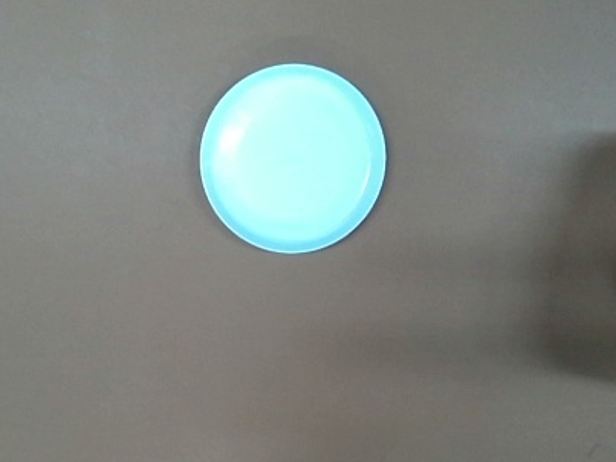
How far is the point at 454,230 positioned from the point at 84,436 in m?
0.47

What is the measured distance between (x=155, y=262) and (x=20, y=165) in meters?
0.17

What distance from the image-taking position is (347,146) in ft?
2.01

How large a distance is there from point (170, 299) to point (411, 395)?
0.929ft

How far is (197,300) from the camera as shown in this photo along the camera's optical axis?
2.060 feet

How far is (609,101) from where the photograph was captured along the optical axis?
0.62 meters

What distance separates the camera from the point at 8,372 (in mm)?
627

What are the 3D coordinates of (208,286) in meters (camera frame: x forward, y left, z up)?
(0.627, 0.107, -0.060)

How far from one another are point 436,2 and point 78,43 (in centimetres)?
35.8

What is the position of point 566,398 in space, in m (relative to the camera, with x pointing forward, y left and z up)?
(0.650, -0.280, -0.183)

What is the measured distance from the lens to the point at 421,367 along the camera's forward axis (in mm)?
642

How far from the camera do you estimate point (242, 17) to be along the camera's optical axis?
23.84 inches

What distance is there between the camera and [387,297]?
635mm

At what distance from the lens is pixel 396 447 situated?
0.65 metres

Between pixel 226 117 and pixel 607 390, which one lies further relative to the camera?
pixel 607 390

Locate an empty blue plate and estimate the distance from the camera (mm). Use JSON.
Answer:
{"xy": [292, 156], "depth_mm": 613}

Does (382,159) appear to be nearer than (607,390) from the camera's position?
Yes
